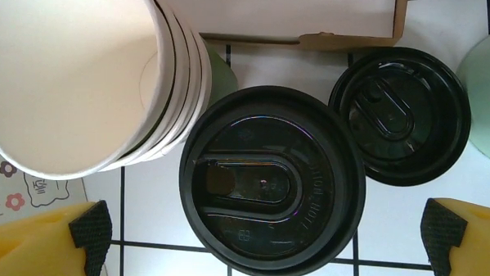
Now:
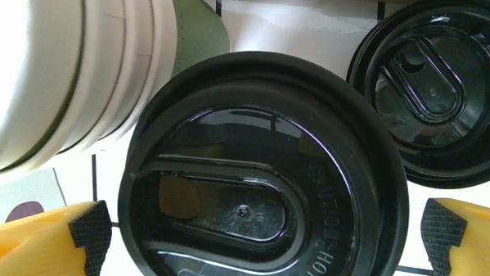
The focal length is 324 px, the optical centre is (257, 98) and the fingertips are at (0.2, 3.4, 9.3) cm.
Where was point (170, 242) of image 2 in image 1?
[215, 207]
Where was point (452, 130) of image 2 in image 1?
[408, 145]
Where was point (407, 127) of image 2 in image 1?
[375, 144]
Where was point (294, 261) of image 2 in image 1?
[295, 211]
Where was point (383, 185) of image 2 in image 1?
[350, 167]
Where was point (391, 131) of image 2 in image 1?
[362, 146]
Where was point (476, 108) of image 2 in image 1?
[424, 128]
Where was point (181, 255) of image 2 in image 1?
[223, 216]
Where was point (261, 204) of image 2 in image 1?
[274, 178]
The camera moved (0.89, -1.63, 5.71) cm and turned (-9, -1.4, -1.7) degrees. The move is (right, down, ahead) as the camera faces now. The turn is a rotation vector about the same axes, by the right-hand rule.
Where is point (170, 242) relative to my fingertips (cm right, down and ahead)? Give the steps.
In image 1: (215, 207)
Lens distortion: small
Corrected for the turn = (215, 207) rotated by (9, 1.4, 1.7) degrees = (222, 151)
Parallax in y = 151 − 242 = -91 px
Pixels from centre = 151 − 98 = 53 px
Depth = (focal length × move down − pixels from centre × move ahead) / parallax = (324 × (-1.63) − 53 × 5.71) / (-91) = (-528.12 − 302.63) / (-91) = -830.75 / (-91) = 9.1 cm
Right of the camera = (x − centre x) × depth / focal length = (170 − 257) × 9.1 / 324 = -2.4 cm
Down from the camera = (y − centre y) × depth / focal length = (242 − 98) × 9.1 / 324 = 4.0 cm
From the fingertips = (right, down, depth) − fingertips = (-2.4, 4.0, 9.1) − (0.2, 3.4, 9.3) = (-2.6, 0.6, -0.2) cm
Between the fingers? maybe
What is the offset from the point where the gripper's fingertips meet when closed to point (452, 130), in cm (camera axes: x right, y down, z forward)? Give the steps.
In image 1: (408, 145)
Lens distortion: small
Corrected for the turn = (408, 145) rotated by (9, 1.4, 1.7) degrees = (415, 99)
Parallax in x = 415 − 452 = -37 px
Pixels from centre = 415 − 257 = 158 px
Depth = (focal length × move right − pixels from centre × move ahead) / parallax = (324 × 0.89 − 158 × 5.71) / (-37) = (288.36 − 902.18) / (-37) = -613.82 / (-37) = 16.6 cm
Right of the camera = (x − centre x) × depth / focal length = (452 − 257) × 16.6 / 324 = 10.0 cm
Down from the camera = (y − centre y) × depth / focal length = (130 − 98) × 16.6 / 324 = 1.6 cm
From the fingertips = (right, down, depth) − fingertips = (10.0, 1.6, 16.6) − (0.2, 3.4, 9.3) = (9.8, -1.8, 7.3) cm
Between the fingers? no
